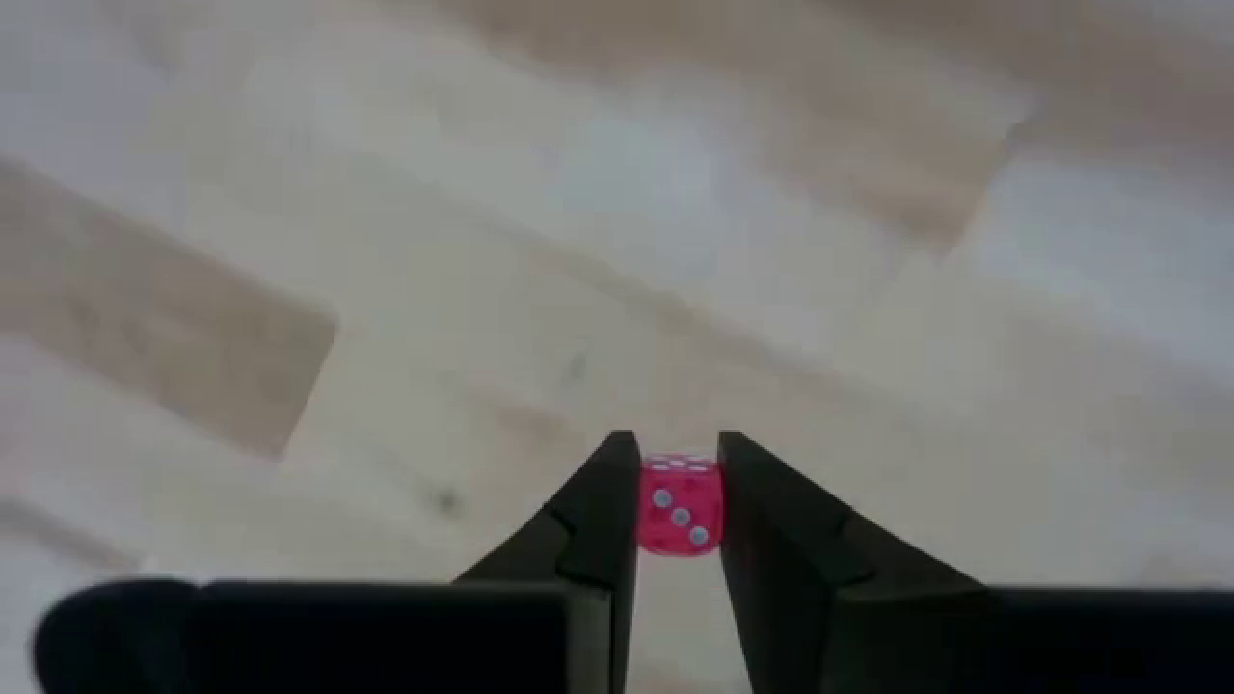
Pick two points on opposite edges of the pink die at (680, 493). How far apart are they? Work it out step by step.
Real size ≈ 1.5 cm
Opposite edges: (680, 455), (680, 556)
Size in pixels = 556 - 455 = 101 px
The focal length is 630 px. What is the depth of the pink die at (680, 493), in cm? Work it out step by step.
Distance from the camera = focal length · real size / size in pixels = 630 · 1.5 / 101 = 9.4 cm
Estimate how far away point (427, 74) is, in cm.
17.5
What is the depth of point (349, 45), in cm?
17.6
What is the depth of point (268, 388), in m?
0.181
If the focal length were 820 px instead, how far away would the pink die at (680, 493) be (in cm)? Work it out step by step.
Distance from the camera = focal length · real size / size in pixels = 820 · 1.5 / 101 = 12.2 cm
